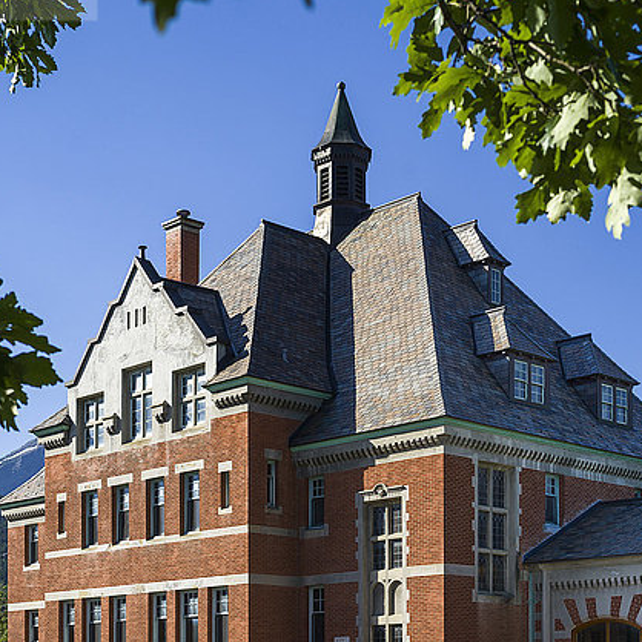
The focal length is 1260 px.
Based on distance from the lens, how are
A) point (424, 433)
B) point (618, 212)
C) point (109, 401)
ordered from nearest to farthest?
point (618, 212) → point (424, 433) → point (109, 401)

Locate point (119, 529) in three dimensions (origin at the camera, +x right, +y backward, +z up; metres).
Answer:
(-6.47, -40.18, -6.66)

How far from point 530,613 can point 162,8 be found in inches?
1326

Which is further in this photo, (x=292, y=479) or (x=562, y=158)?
(x=292, y=479)

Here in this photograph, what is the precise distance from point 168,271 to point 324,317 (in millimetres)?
5996

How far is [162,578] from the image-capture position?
37696mm

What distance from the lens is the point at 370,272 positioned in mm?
40392

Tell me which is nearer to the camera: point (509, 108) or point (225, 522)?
point (509, 108)

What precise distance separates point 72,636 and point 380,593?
42.5ft

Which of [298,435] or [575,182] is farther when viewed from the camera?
[298,435]

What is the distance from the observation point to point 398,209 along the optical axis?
136 ft

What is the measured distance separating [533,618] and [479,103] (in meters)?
29.1

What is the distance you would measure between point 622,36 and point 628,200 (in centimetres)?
76

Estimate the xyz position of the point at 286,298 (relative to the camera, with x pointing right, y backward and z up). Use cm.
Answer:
(-108, -3940, 69)

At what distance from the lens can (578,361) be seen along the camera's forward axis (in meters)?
40.4

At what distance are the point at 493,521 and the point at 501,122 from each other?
93.9 ft

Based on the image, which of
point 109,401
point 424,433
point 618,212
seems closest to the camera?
point 618,212

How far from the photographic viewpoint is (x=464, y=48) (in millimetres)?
6956

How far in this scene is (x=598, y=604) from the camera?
107 ft

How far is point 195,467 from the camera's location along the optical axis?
37.1 metres

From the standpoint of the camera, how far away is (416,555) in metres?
33.2

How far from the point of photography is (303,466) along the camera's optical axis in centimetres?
3681

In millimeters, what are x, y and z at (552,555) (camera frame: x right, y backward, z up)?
(6269, -33942, -6350)
